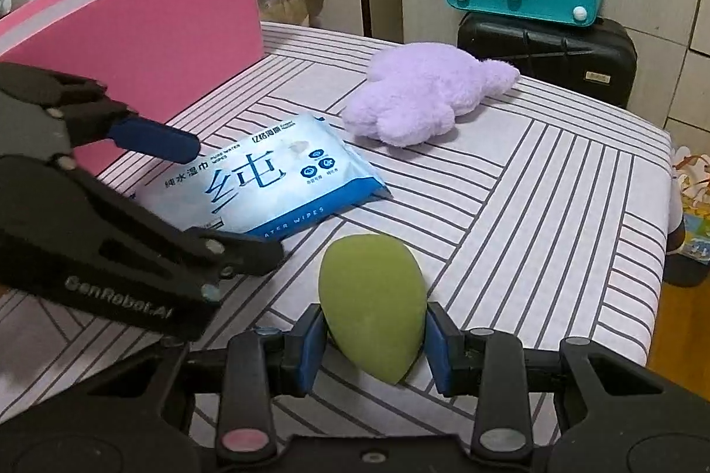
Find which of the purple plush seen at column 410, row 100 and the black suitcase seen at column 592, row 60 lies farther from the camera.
Probably the black suitcase.
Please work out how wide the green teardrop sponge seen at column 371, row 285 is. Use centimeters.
About 3.4 centimeters, judging by the image.
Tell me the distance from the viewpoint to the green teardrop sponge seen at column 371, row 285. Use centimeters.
Roughly 14.0 centimeters.
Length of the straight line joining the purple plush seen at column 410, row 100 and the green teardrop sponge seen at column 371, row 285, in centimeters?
Estimated: 12.6 centimeters.
